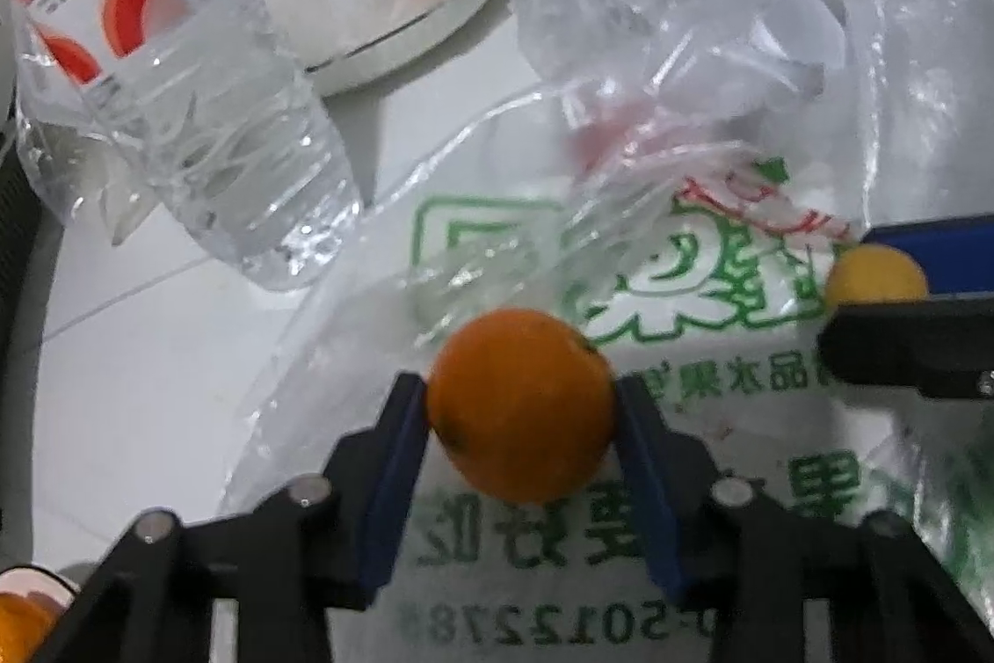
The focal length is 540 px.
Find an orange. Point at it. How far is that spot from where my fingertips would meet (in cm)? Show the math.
Where the fingertips would meet: at (515, 396), depth ≈ 13.1 cm
Orange: at (518, 388), depth ≈ 10.2 cm
Ahead = object depth - fingertip depth = 10.2 - 13.1 = -2.9 cm
Right of the fingertips ≈ 0.1 cm
Down from the fingertips ≈ -0.9 cm
Distance = √(ahead² + right² + down²) = √((-2.9)² + 0.1² + (-0.9)²) = 3.0 cm
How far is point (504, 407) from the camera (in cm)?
10.0
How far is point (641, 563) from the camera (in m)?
0.112
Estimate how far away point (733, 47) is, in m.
0.113
